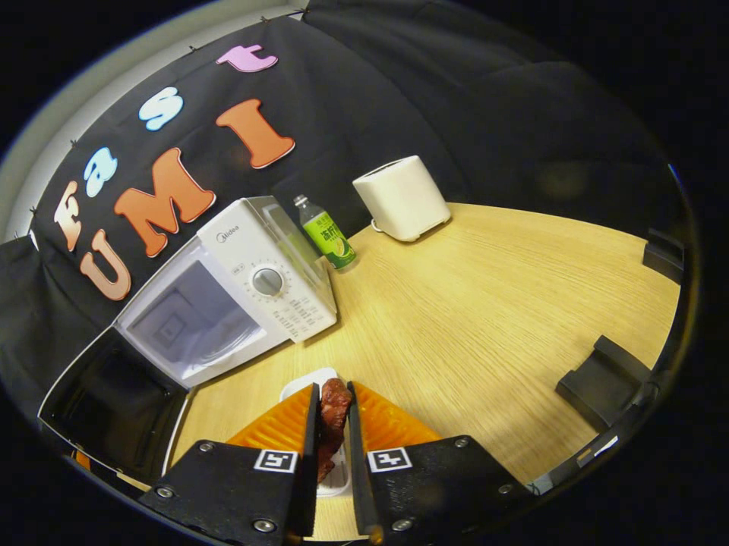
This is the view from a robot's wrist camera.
I'd like to know which is nearer the camera: the table at (487, 303) or the food at (333, 406).
The food is nearer the lens.

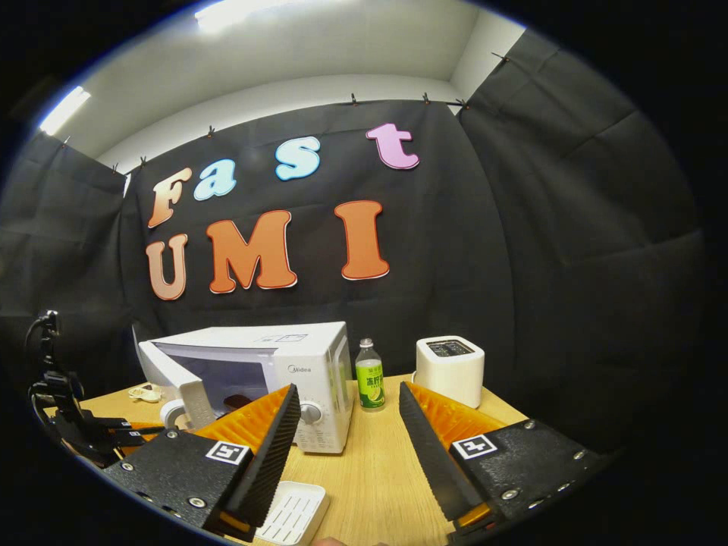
I'd like to know which is nearer the camera: the white microwave at (302, 363) or the white toaster at (450, 368).
The white microwave is nearer the lens.

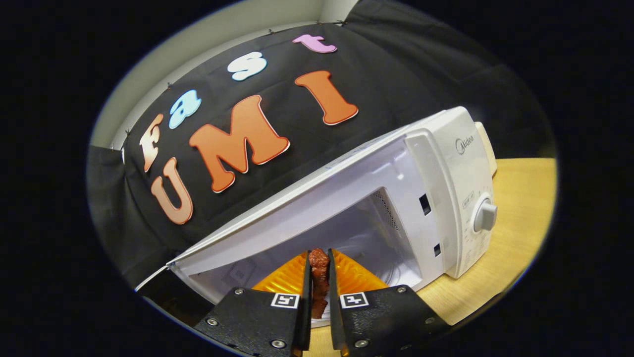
I'd like to know which is nearer the camera: the white microwave oven at (446, 198) or pixel (375, 106).
The white microwave oven at (446, 198) is nearer the lens.

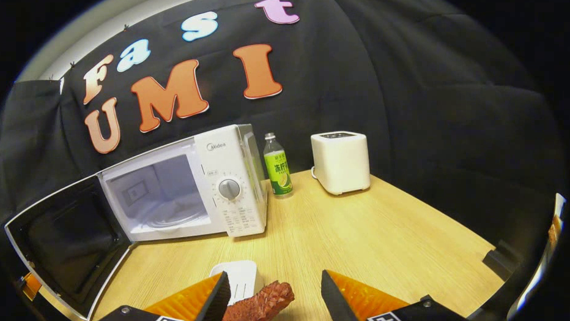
I'd like to know which is nearer the camera: the green-labelled bottle at (277, 165) or the tabletop at (368, 233).
The tabletop is nearer the lens.

